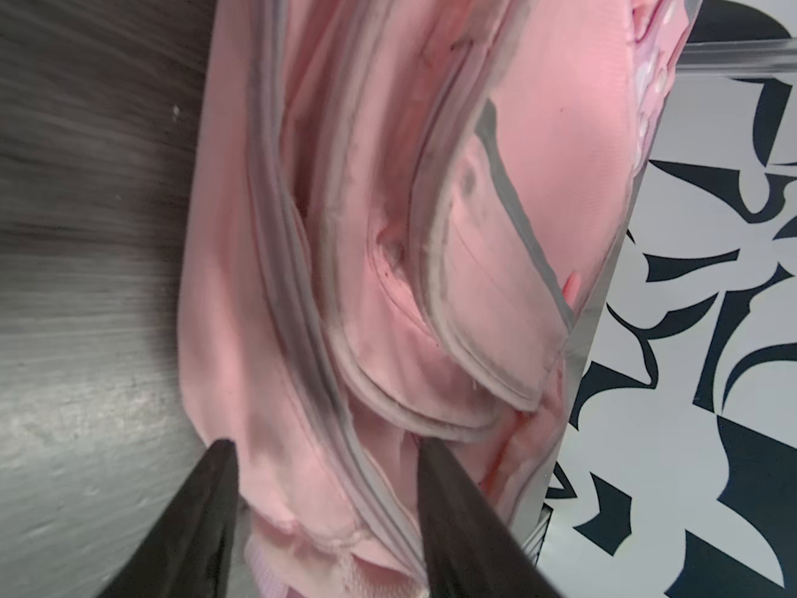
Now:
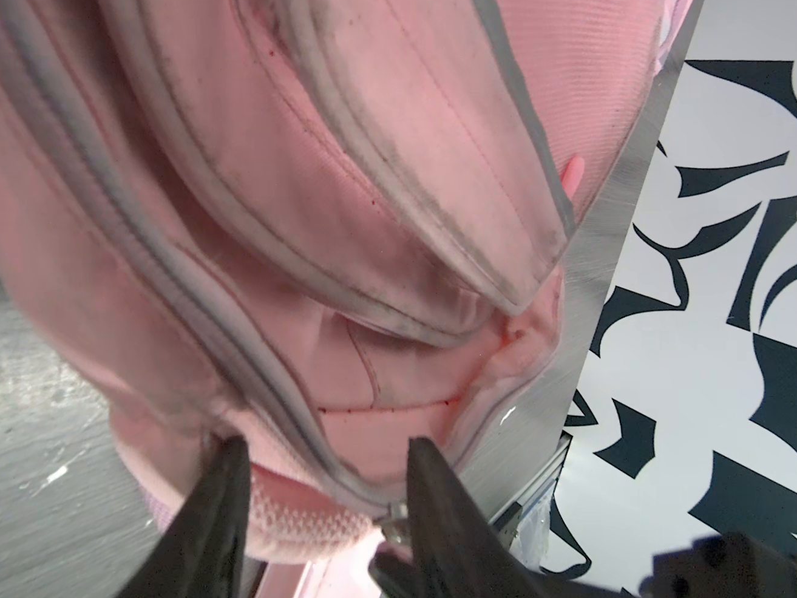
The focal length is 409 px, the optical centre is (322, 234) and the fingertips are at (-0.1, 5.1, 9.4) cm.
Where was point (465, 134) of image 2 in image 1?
[507, 302]
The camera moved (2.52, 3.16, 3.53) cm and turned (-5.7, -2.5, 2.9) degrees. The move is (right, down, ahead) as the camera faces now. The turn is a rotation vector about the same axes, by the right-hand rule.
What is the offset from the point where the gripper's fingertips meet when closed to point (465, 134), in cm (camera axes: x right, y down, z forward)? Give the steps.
Same point in image 1: (507, 302)
Lens distortion: small, but non-square pixels can throw off triangulation
Depth ≈ 10.8 cm
Right of the camera = (x - centre x) · depth / focal length = (465 - 322) · 10.8 / 409 = 3.8 cm
Down from the camera = (y - centre y) · depth / focal length = (134 - 234) · 10.8 / 409 = -2.6 cm
From the fingertips = (right, down, depth) - fingertips = (3.8, -2.6, 10.8) - (-0.1, 5.1, 9.4) = (3.9, -7.7, 1.4) cm
Would the fingertips close on that exact spot? no
